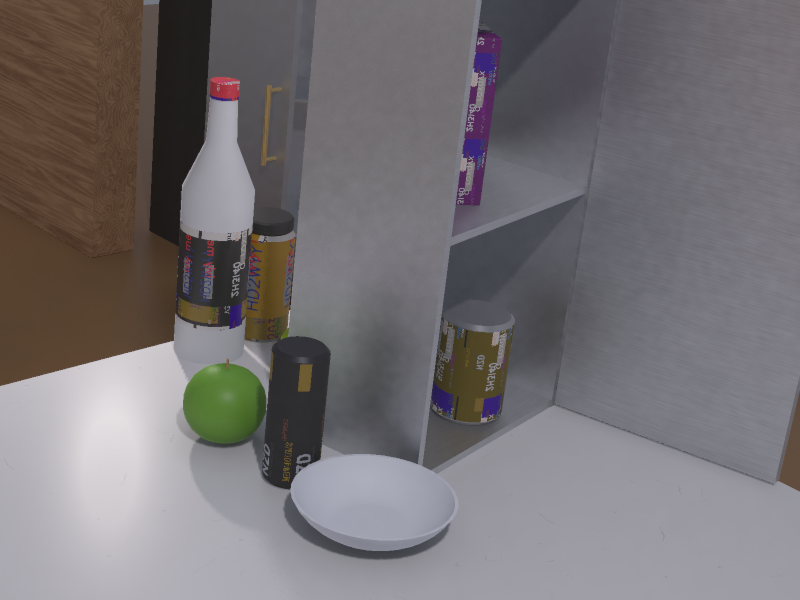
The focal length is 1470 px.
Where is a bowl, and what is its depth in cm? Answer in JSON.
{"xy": [374, 501], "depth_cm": 133.7}
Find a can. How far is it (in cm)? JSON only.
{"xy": [472, 362], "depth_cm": 145.8}
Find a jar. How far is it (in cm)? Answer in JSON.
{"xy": [270, 274], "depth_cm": 160.3}
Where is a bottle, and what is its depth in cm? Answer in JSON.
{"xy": [215, 239], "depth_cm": 151.9}
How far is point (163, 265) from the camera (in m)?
3.796
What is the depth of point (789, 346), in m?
1.405
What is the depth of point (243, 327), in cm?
158.8
